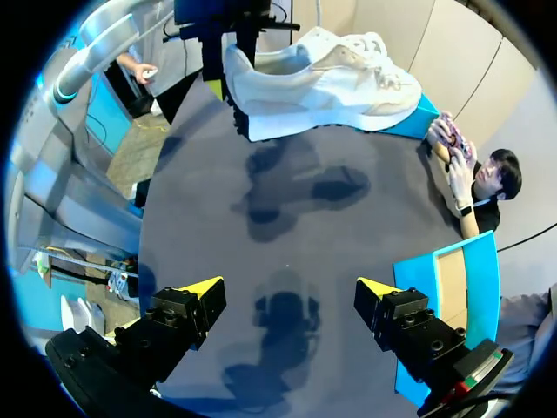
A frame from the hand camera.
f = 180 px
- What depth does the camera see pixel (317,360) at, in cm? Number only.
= 29.6
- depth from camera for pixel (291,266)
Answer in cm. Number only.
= 37.0
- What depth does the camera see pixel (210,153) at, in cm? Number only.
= 46.8
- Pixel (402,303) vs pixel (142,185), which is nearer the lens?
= pixel (402,303)
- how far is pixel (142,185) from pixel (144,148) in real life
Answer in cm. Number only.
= 105.6
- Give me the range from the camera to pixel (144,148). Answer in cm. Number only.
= 144.4
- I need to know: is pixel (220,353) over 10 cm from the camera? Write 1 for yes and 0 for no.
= 1
